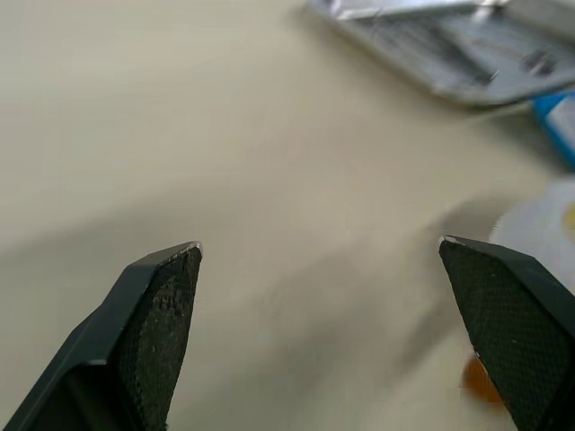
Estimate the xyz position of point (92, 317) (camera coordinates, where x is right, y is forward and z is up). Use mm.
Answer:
(-34, 62, -18)

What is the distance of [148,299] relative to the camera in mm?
66

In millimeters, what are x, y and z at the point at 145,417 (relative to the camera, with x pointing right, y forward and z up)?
(-25, 62, -36)

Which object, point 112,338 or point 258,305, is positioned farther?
point 258,305

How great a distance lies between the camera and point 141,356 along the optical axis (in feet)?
0.203

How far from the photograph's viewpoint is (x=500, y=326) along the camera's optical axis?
0.244ft

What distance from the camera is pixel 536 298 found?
0.210 ft

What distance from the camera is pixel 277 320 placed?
4.83 inches

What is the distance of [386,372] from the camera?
0.113 meters

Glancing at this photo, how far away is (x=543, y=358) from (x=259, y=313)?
0.272 feet

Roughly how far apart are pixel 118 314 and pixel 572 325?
3.04 inches

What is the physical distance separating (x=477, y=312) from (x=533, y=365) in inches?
0.79

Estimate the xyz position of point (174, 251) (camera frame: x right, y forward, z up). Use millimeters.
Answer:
(-28, 88, -9)

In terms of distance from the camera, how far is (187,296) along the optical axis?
3.54 inches

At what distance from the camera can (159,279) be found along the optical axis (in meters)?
0.072

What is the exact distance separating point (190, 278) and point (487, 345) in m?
0.074

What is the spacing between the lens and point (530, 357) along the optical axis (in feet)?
0.214

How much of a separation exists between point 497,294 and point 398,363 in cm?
5.2

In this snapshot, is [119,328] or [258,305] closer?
[119,328]
